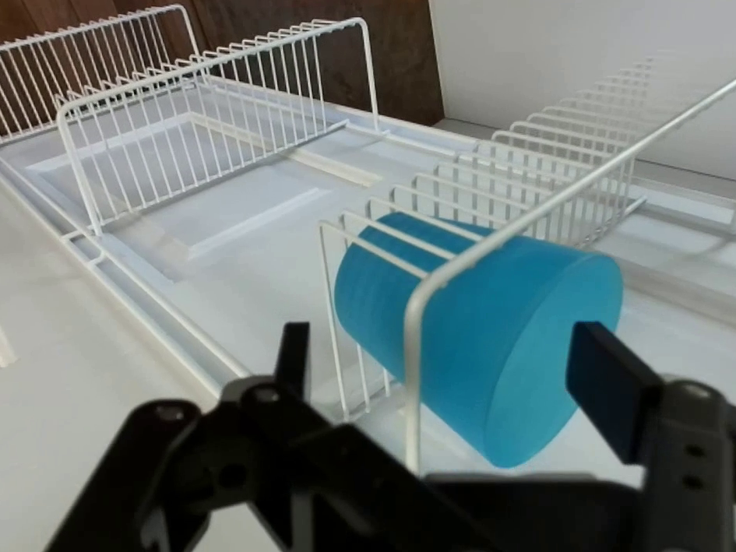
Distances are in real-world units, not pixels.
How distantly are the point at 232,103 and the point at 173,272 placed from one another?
14.88 inches

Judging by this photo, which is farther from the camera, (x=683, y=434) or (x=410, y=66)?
(x=410, y=66)

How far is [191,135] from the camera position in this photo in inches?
25.82

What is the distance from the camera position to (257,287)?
0.386 metres

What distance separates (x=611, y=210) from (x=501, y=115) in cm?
84.3

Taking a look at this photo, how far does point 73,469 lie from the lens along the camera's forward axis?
0.883ft

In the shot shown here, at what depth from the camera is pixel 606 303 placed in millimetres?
196

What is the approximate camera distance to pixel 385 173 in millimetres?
511

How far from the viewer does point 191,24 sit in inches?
34.83

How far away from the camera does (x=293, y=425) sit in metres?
0.106

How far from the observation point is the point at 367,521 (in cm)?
7.9

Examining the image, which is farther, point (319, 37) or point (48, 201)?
point (319, 37)

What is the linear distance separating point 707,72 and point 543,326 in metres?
0.910

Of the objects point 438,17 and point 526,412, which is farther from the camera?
point 438,17

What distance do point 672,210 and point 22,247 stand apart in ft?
1.641

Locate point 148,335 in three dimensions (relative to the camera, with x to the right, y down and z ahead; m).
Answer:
(-0.136, 0.037, 0.348)

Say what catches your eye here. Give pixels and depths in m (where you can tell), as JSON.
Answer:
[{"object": "white wire basket", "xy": [536, 216]}, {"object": "blue cup", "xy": [482, 335], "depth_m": 0.169}]

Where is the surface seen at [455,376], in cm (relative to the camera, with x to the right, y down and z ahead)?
(2.6, 3.1, 17.6)
